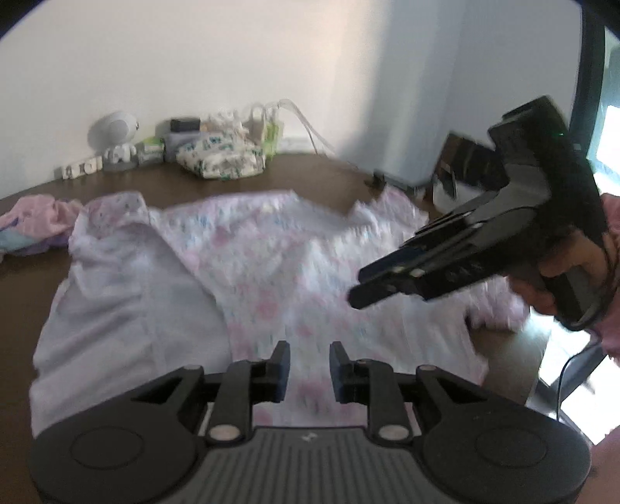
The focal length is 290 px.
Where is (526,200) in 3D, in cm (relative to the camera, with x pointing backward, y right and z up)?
(-12.8, 12.6, 4.5)

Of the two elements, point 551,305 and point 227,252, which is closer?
point 551,305

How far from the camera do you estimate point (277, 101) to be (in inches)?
27.47

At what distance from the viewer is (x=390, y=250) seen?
36.7 cm

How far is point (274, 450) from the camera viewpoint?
0.052m

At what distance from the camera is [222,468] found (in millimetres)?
47

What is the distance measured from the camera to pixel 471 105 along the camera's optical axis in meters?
0.985

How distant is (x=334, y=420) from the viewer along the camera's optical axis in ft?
0.544

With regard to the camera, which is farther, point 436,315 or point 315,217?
point 315,217

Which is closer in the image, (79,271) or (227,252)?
(79,271)

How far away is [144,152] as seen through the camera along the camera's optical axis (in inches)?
20.54

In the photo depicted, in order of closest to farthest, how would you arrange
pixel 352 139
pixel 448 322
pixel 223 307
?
pixel 223 307
pixel 448 322
pixel 352 139

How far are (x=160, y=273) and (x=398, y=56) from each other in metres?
1.111

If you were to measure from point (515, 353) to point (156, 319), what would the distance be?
1.168 ft

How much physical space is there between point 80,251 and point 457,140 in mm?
1127

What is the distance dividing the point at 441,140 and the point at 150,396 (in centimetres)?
149.1

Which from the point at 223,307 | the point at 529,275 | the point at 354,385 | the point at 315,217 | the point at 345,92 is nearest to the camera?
the point at 354,385

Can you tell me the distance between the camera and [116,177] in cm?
46.2

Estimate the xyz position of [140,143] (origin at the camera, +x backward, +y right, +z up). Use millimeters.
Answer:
(-532, -392, 314)

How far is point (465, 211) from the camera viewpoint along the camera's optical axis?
0.640ft

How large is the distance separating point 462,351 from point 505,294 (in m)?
0.137

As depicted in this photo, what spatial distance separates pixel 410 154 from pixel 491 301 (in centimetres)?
107.8

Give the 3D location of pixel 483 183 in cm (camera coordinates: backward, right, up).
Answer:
(-83.0, 60.2, 33.2)
